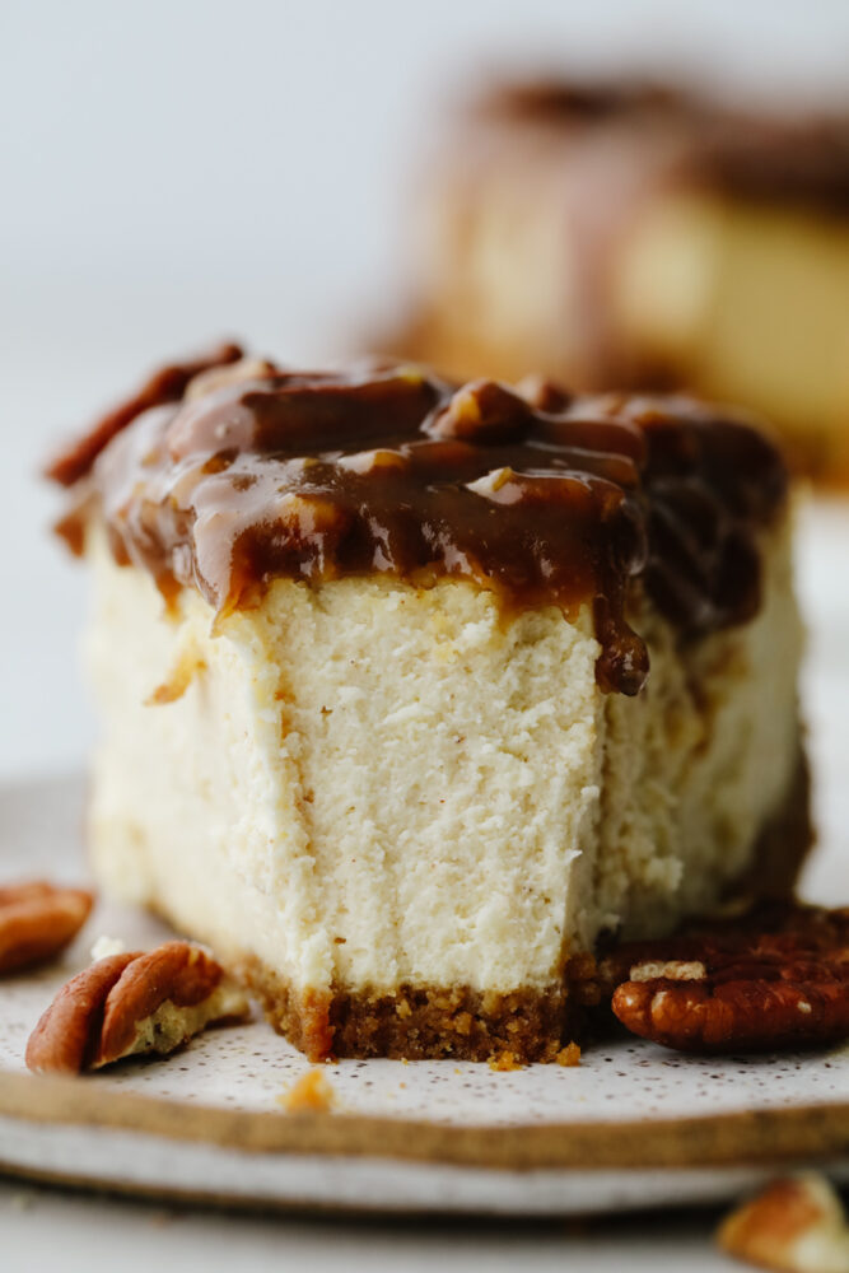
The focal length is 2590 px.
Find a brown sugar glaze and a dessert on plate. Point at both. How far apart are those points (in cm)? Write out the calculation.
Brown sugar glaze: at (439, 494), depth ≈ 28.7 cm
Dessert on plate: at (434, 688), depth ≈ 29.0 cm
Offset across the image ≈ 2.2 cm
Depth offset = 29.0 - 28.7 = 0.3 cm
Distance = √(offset across the image² + depth offset²) = √(2.2² + 0.3²) = 2.2 cm
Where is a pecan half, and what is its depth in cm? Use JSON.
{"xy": [134, 1008], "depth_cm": 28.7}
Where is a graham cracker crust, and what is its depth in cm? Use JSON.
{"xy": [494, 1011], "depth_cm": 29.4}
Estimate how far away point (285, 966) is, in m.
0.302
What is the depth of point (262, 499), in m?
0.287
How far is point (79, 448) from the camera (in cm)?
34.2
